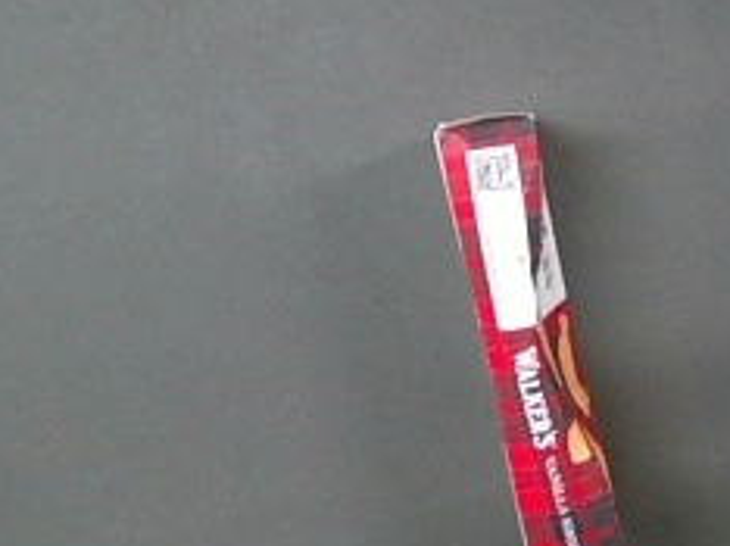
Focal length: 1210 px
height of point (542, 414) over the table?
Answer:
10.1 centimetres.
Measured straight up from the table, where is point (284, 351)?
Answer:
0.0 centimetres.
